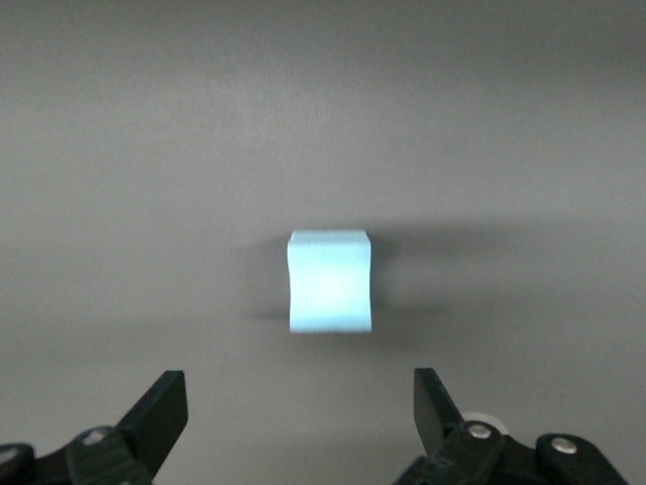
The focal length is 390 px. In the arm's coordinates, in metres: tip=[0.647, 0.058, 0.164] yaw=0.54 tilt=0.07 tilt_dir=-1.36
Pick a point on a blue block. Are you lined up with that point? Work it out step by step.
Blue block: at (330, 281)
Where the gripper would land: (314, 312)
Error right in the image ≈ 0.011 m
Error up in the image ≈ 0.022 m
Image right, in the arm's axes = (cos(yaw), sin(yaw)) = (cos(0.54), sin(0.54)) = (0.858, 0.514)
Image up, in the arm's axes = (-sin(yaw), cos(yaw)) = (-0.514, 0.858)
Move = error right × image right + error up × image up = 0.011 × (0.858, 0.514) + 0.022 × (-0.514, 0.858) = (-0.002, 0.025) m
Goal = tip + move = (0.647, 0.058) + (-0.002, 0.025) = (0.645, 0.083) m
Length of the move = √((-0.002)² + 0.025²) = 0.025 m
Lined up (within 0.02 m)? 0.025 ≥ 0.02, so no
